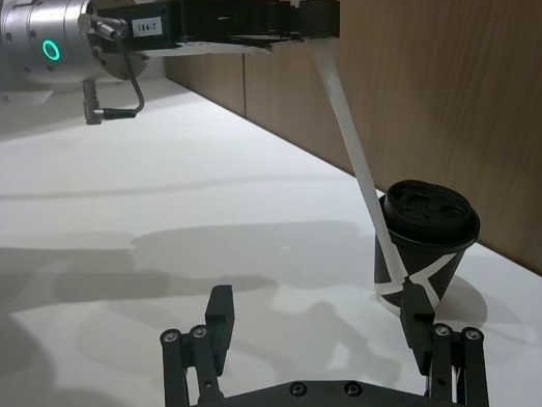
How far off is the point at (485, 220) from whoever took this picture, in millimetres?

458 millimetres

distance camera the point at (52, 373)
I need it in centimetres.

33.7 centimetres

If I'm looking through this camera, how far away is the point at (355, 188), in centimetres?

58.0 centimetres

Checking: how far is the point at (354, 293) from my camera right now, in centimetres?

40.4 centimetres

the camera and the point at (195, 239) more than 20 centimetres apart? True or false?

true

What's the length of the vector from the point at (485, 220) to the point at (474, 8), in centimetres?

22.8 centimetres

